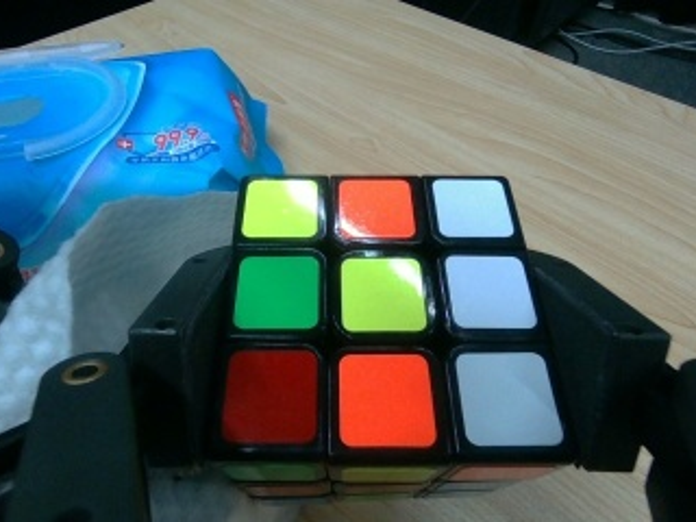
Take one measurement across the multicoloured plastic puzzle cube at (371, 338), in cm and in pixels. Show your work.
Actual span ≈ 5.0 cm
Endpoints: (225, 338), (547, 338)
Span in the image = 547 - 225 = 322 px
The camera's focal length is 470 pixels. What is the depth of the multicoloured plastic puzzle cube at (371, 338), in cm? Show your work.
Distance from the camera = focal length × actual span / span in the image = 470 × 5.0 / 322 = 7.3 cm
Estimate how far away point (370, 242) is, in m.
0.081
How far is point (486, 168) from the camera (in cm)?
29.0
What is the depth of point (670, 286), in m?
0.230
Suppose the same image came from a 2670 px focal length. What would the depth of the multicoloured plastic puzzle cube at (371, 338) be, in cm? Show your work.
Distance from the camera = focal length × actual span / span in the image = 2670 × 5.0 / 322 = 41.5 cm
